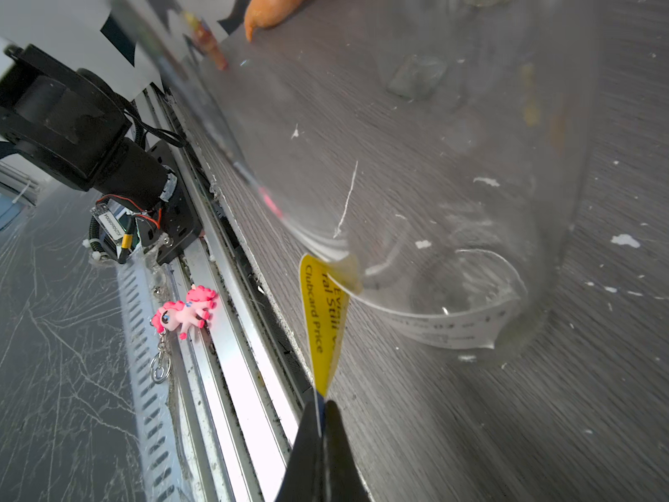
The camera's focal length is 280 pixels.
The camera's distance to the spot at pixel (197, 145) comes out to 363 millimeters.
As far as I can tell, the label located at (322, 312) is 103 millimeters from the camera.
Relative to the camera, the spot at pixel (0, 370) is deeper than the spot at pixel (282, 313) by 111 millimeters.
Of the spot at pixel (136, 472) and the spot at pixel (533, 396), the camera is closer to the spot at pixel (533, 396).
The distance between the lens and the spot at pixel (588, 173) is 175 millimeters.
